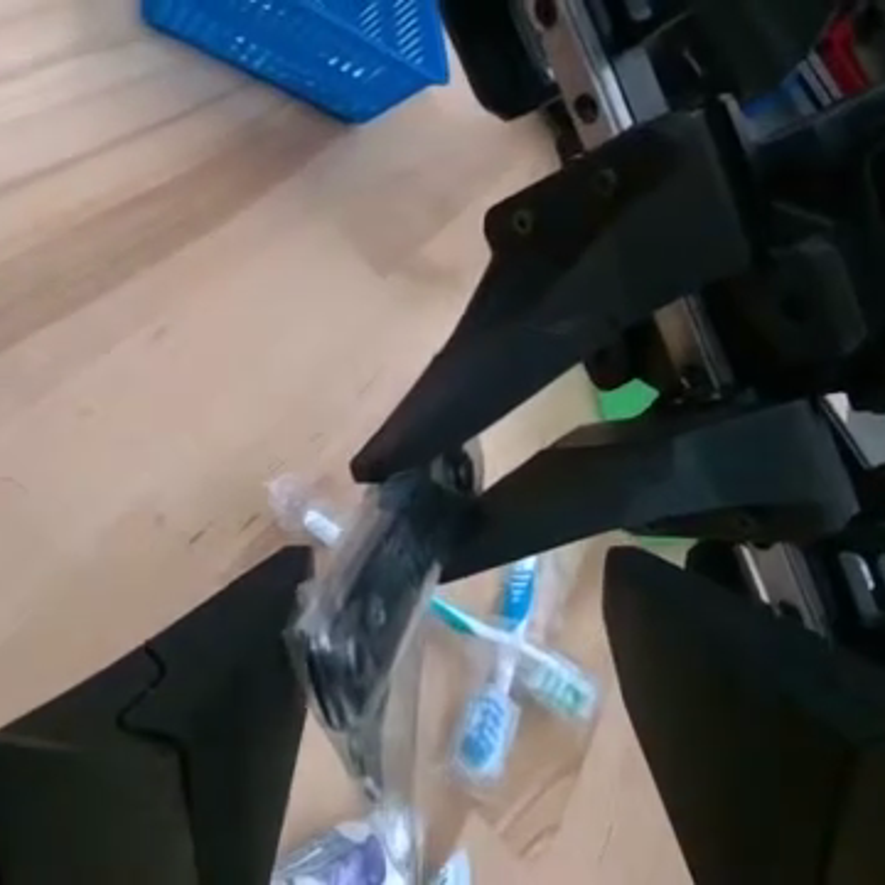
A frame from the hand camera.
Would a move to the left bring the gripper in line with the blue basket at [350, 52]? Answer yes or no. Yes
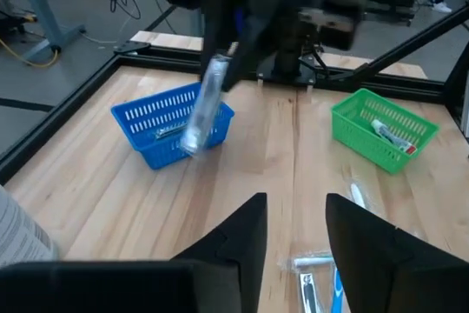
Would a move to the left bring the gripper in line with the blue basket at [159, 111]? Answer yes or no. Yes
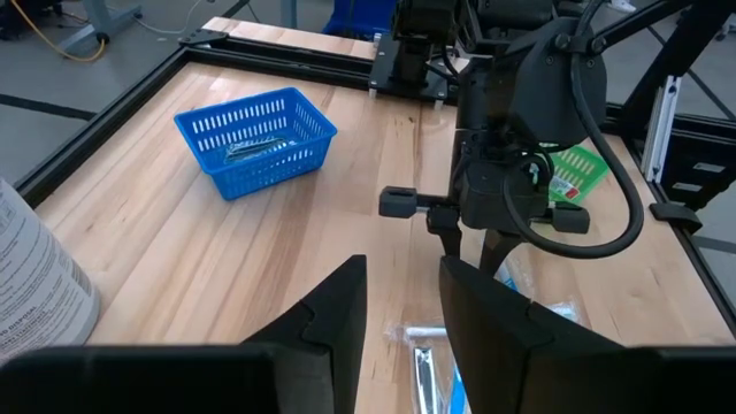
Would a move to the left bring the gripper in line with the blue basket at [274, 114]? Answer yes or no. Yes
